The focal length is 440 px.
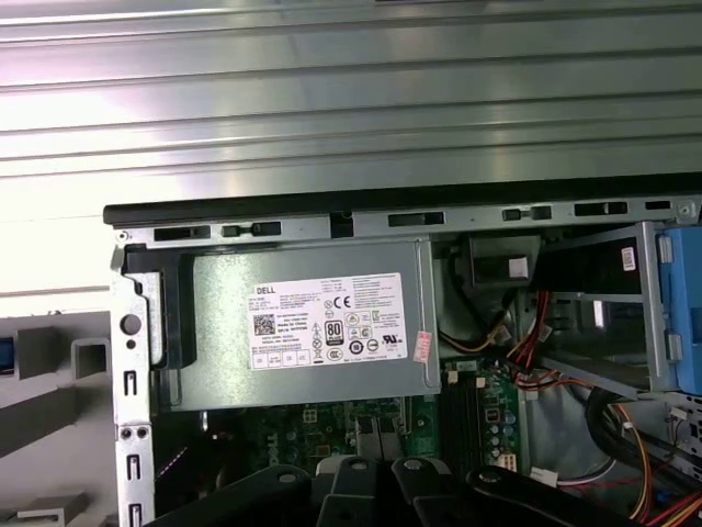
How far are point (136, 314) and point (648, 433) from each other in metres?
0.417

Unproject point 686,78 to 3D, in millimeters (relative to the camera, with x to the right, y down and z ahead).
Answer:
(307, -175, 393)

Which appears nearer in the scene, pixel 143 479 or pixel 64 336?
pixel 143 479

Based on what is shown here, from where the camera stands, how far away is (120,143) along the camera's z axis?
378 mm

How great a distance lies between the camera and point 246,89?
0.382 metres

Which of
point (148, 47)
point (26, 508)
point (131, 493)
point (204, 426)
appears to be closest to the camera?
point (131, 493)

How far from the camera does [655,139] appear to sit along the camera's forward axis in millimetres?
390

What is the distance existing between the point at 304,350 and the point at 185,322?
0.059 meters

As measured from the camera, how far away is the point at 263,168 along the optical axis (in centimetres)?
38.0

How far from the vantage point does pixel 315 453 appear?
1.128ft

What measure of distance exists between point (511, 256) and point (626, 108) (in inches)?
10.85

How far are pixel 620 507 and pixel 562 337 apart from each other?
158mm

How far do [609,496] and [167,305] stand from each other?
38.9cm

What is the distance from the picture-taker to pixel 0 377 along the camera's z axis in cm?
32.4

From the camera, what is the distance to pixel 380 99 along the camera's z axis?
0.385m

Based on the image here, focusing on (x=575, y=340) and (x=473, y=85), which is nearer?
(x=575, y=340)

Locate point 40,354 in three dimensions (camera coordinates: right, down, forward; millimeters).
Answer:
(-249, 68, 343)

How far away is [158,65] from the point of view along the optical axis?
382mm

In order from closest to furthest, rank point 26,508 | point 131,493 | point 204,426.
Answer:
1. point 131,493
2. point 204,426
3. point 26,508

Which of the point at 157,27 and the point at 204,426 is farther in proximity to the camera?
the point at 157,27

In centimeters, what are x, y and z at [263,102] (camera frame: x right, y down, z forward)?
(-7.7, -14.7, 38.2)

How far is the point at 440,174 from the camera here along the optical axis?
0.383m

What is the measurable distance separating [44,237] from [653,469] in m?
0.519
